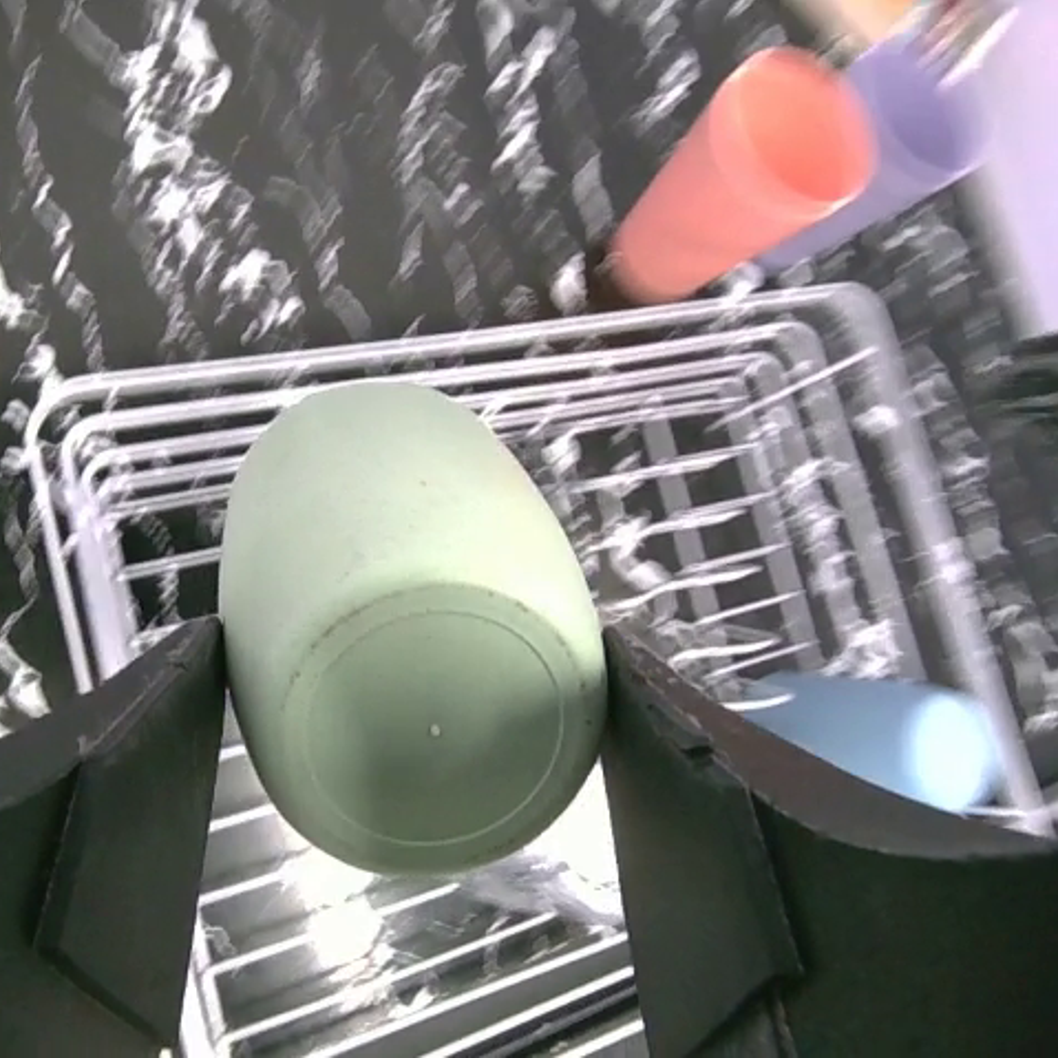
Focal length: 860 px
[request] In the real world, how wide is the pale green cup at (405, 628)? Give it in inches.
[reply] 2.1
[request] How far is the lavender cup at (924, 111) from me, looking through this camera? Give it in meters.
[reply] 0.485
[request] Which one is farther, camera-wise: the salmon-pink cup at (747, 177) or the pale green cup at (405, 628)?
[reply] salmon-pink cup
